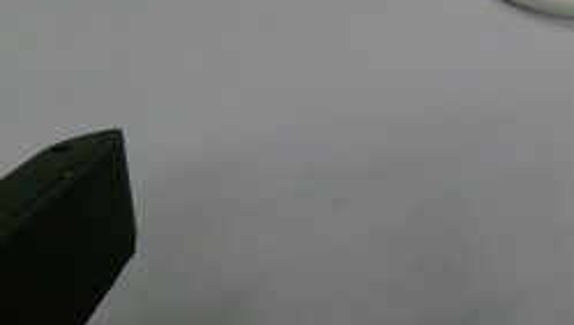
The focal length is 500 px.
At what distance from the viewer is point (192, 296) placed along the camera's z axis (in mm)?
124

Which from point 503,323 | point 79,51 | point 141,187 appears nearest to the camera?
point 503,323

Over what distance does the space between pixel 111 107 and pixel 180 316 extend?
0.065 m

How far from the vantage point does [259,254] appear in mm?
128

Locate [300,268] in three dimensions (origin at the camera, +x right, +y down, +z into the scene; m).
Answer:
(0.004, 0.026, 0.126)

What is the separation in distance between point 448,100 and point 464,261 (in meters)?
0.051

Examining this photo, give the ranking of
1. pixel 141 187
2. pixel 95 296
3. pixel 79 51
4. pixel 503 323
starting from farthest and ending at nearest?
pixel 79 51
pixel 141 187
pixel 503 323
pixel 95 296

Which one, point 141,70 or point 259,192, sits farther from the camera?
point 141,70

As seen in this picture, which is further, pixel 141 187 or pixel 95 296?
pixel 141 187

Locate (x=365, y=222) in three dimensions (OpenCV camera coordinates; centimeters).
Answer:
(2.1, 1.6, 13.1)

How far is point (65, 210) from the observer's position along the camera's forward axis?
0.240ft

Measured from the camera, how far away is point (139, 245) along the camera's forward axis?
0.427 ft

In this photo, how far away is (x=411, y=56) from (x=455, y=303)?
3.07 inches

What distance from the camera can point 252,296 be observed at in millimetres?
123

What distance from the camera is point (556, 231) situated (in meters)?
0.127

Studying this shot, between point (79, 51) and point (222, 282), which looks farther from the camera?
point (79, 51)

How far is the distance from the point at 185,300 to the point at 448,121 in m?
0.088

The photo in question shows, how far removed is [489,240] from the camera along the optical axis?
12.7 centimetres

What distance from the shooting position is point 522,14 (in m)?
0.165

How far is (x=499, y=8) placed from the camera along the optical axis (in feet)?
0.548

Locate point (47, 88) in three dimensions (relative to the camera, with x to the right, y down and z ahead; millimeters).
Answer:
(-70, -22, 154)

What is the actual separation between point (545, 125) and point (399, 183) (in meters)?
0.050
